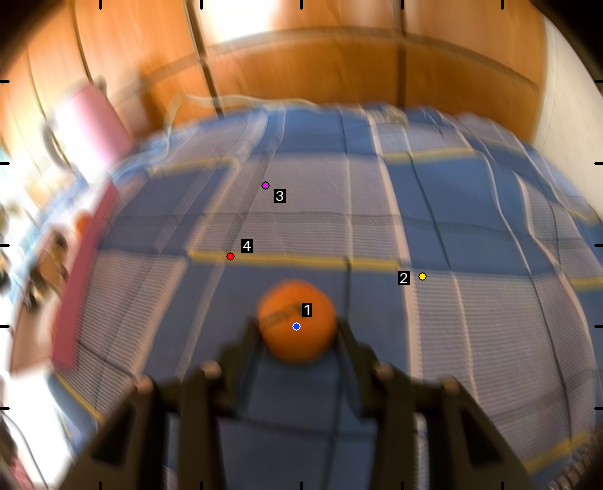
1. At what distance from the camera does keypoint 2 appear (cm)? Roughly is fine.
14 cm
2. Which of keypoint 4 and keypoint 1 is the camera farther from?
keypoint 4
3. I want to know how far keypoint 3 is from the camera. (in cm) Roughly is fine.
23 cm
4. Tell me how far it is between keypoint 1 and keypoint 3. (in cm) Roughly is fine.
17 cm
